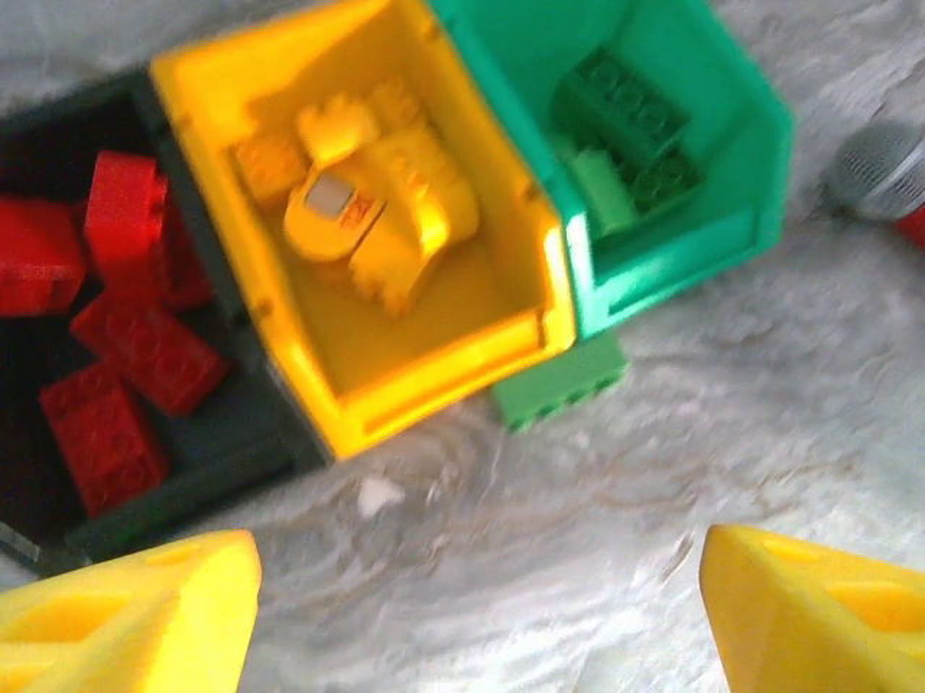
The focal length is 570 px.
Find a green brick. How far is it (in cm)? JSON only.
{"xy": [570, 378], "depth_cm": 26.1}
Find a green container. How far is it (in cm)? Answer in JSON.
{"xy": [727, 136], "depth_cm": 27.5}
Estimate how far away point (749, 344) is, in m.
0.304
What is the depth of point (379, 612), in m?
0.259
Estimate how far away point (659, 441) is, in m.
0.288
